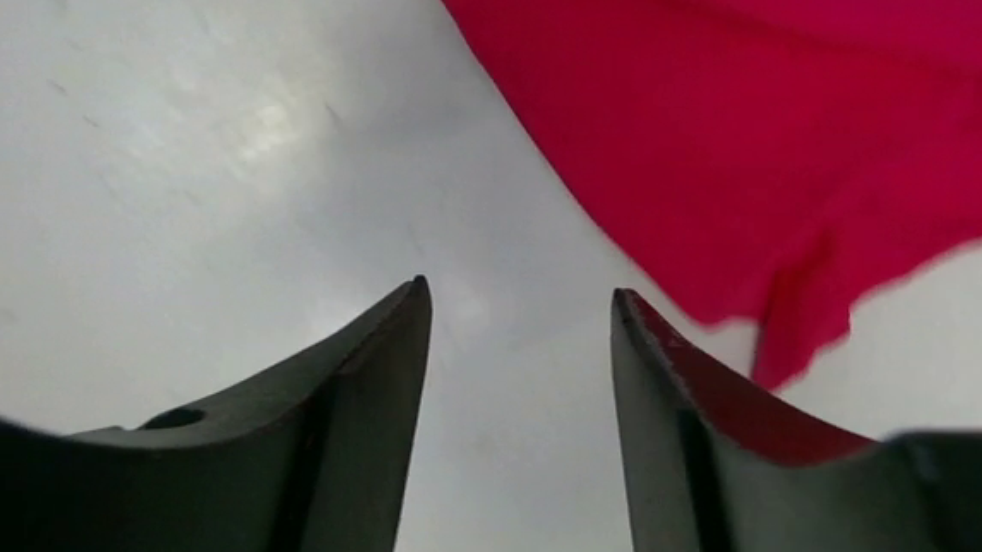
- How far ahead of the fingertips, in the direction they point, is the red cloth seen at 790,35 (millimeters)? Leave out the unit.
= 180
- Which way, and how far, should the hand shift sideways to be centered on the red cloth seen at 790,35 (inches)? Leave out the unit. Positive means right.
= +4.6
